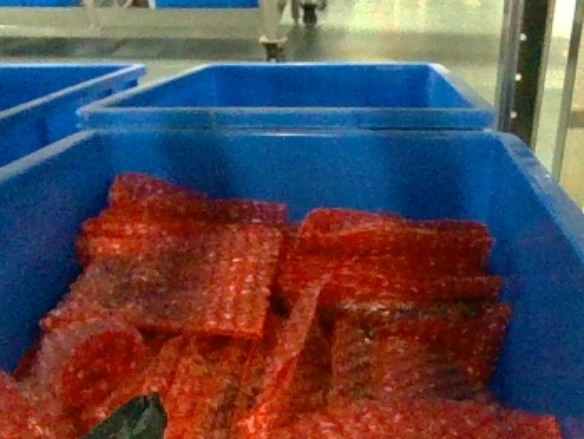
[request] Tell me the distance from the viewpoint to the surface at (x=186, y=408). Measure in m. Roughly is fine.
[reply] 0.33 m
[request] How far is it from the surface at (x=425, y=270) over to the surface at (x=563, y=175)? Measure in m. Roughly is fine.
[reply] 0.43 m
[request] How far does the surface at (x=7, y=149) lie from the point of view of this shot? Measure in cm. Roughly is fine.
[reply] 66 cm
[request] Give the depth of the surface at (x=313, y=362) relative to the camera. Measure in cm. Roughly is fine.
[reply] 36 cm
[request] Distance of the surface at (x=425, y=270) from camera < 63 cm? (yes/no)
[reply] Yes
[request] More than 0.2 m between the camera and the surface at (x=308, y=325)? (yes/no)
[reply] Yes
